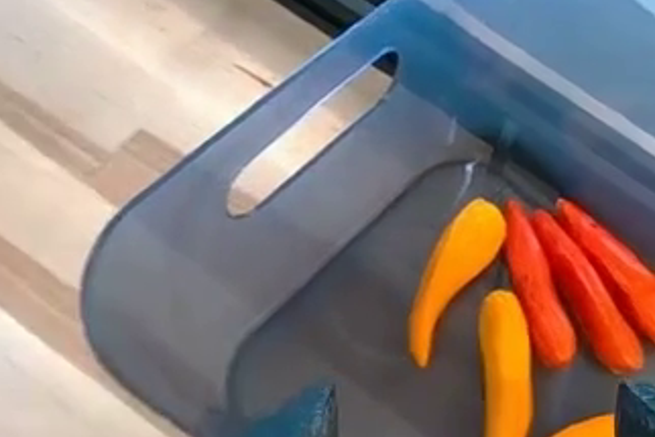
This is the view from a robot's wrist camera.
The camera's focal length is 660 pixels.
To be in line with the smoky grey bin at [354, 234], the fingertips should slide 1.3 in to the left.
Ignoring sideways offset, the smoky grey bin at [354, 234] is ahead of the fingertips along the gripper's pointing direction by 4.4 in.
